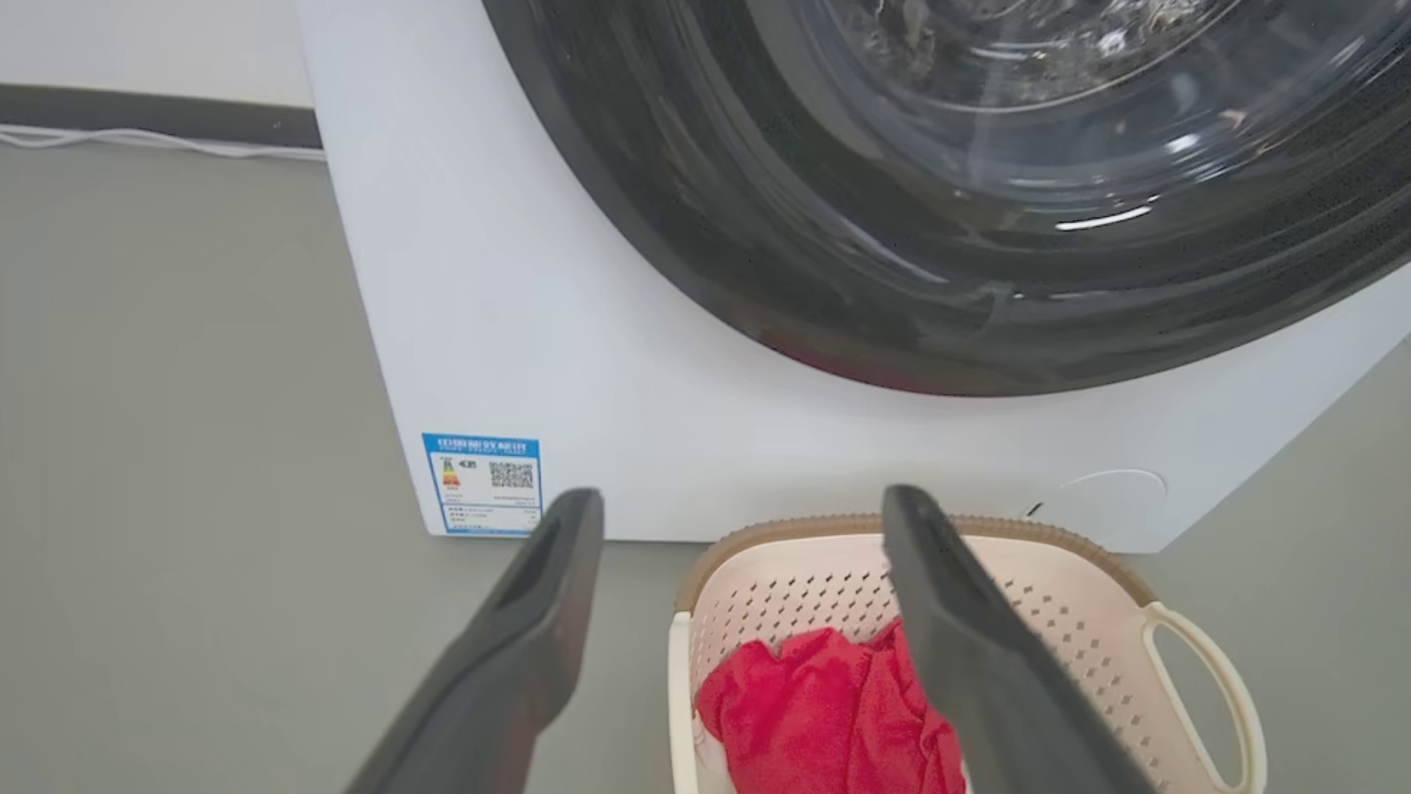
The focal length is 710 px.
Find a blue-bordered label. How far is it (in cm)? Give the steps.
Location: (482, 482)
Edges: (435, 485), (541, 485)
Apparent span = 541 - 435 = 106 px
True span ~ 6.8 cm
Distance = focal length * true span / apparent span = 710 * 6.8 / 106 = 45.5 cm
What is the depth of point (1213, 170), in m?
0.332
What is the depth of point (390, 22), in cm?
25.4
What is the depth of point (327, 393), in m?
0.602
